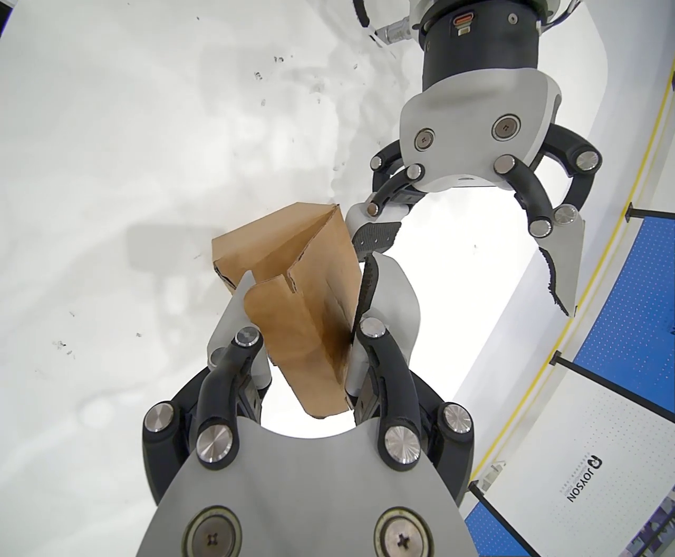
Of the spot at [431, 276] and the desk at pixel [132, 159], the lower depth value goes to the desk at pixel [132, 159].
